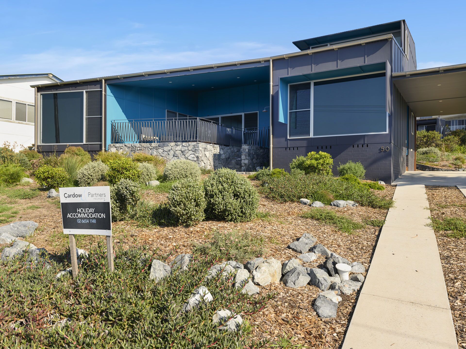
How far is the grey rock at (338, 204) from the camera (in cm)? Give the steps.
Endpoints: (330, 203), (346, 203)
Physical size ≈ 35.4 cm
Size in the image = 346 - 330 = 16 px
Focal length ≈ 330 px
Depth = focal length × physical size / size in the image = 330 × 35.4 / 16 = 730.1 cm
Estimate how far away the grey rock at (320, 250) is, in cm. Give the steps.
Endpoints: (309, 248), (330, 255)
Physical size ≈ 29.1 cm
Size in the image = √((330 - 309)² + (255 - 248)²) = 22 px
Depth = focal length × physical size / size in the image = 330 × 29.1 / 22 = 436.5 cm
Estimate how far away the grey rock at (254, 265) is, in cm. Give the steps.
Endpoints: (248, 271), (263, 257)
Physical size ≈ 22.6 cm
Size in the image = √((263 - 248)² + (271 - 257)²) = 21 px
Depth = focal length × physical size / size in the image = 330 × 22.6 / 21 = 355.1 cm
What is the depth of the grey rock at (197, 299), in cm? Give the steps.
Endpoints: (182, 309), (212, 296)
Physical size ≈ 28.0 cm
Size in the image = √((212 - 182)² + (309 - 296)²) = 33 px
Depth = focal length × physical size / size in the image = 330 × 28.0 / 33 = 280.0 cm
